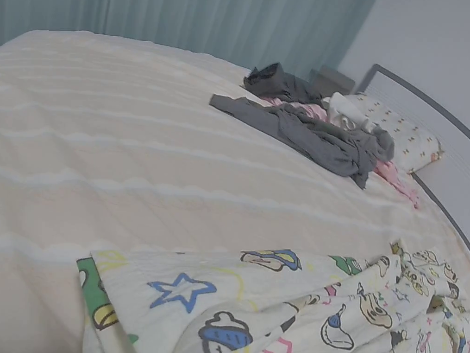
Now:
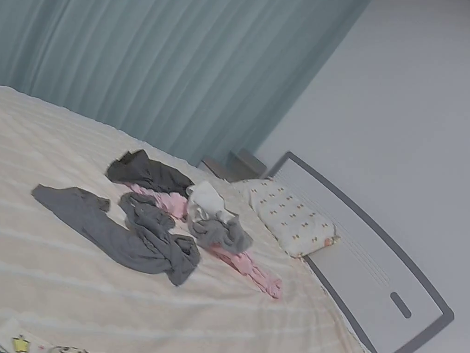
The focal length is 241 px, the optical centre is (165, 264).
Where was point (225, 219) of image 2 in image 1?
[369, 128]
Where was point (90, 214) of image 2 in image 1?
[282, 119]
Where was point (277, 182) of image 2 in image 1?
[371, 96]
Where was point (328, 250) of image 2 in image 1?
[434, 165]
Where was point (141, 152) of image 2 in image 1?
[276, 66]
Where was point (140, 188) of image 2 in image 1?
[282, 101]
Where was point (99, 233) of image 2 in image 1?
[297, 136]
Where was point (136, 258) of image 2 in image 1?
[333, 160]
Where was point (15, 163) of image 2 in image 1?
[169, 80]
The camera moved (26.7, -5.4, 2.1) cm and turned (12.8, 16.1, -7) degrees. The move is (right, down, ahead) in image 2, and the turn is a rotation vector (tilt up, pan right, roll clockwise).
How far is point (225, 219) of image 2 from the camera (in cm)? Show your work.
In image 1: (369, 128)
Lens distortion: too large to triangulate
Estimated depth ≈ 67.6 cm
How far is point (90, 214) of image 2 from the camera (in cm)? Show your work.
In image 1: (282, 119)
Lens distortion: too large to triangulate
Estimated depth ≈ 45.0 cm
